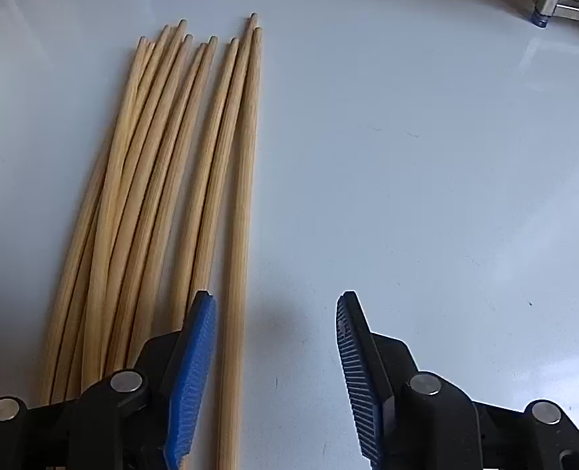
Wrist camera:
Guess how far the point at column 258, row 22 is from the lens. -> 8.3 inches or so.
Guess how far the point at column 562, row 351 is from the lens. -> 5.2 inches or so.
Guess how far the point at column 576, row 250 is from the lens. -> 5.8 inches or so.
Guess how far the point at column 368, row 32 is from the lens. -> 8.0 inches or so.
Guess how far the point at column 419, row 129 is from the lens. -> 6.9 inches or so.
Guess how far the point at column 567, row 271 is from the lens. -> 5.7 inches or so.
